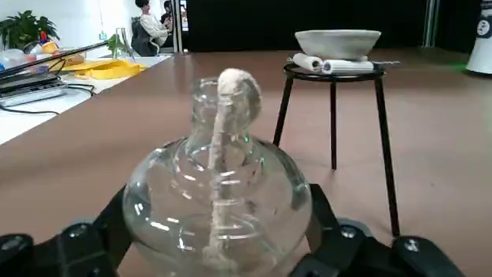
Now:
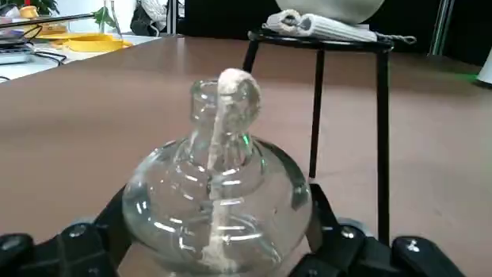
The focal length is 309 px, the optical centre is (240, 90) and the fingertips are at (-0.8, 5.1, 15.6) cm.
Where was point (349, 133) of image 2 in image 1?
[358, 132]
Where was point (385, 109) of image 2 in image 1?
[384, 124]
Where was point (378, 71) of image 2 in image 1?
[377, 93]
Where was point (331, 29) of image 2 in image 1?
[343, 67]
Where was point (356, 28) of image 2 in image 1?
[359, 62]
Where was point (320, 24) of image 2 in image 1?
[336, 66]
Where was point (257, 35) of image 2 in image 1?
[290, 73]
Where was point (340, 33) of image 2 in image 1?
[349, 69]
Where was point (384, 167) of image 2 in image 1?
[388, 165]
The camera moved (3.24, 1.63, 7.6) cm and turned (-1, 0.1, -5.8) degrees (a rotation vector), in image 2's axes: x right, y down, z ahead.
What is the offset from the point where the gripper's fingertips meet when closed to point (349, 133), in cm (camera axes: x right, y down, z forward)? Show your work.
In image 1: (358, 132)
Lens distortion: small
With the camera's turn undone = (358, 132) rotated by (1, -0.1, 5.8) degrees = (353, 138)
Shift in y = 138 - 133 = 5 px, too small to triangulate
Estimated depth: about 37.5 cm
Right of the camera = (x - centre x) * depth / focal length = (349 - 240) * 37.5 / 309 = 13.2 cm
Down from the camera = (y - centre y) * depth / focal length = (133 - 90) * 37.5 / 309 = 5.2 cm
From the fingertips = (right, down, depth) - fingertips = (13.2, 5.2, 37.5) - (-0.8, 5.1, 15.6) = (14.0, 0.1, 21.9) cm
Is that point where the fingertips would close? no
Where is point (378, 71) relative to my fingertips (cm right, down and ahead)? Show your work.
In image 1: (377, 93)
Lens distortion: small
With the camera's turn undone = (377, 93) rotated by (1, -0.1, 5.8) degrees = (376, 101)
Shift in y = 101 - 71 = 30 px
Pixels from centre = 101 - 90 = 11 px
Depth = (focal length * move down - pixels from centre * move ahead) / shift = (309 * 1.63 - 11 * 7.6) / 30 = (503.67 - 83.6) / 30 = 420.07 / 30 = 14.0 cm
Right of the camera = (x - centre x) * depth / focal length = (378 - 240) * 14.0 / 309 = 6.3 cm
Down from the camera = (y - centre y) * depth / focal length = (71 - 90) * 14.0 / 309 = -0.9 cm
From the fingertips = (right, down, depth) - fingertips = (6.3, -0.9, 14.0) - (-0.8, 5.1, 15.6) = (7.1, -6.0, -1.6) cm
Is that point where the fingertips would close? no
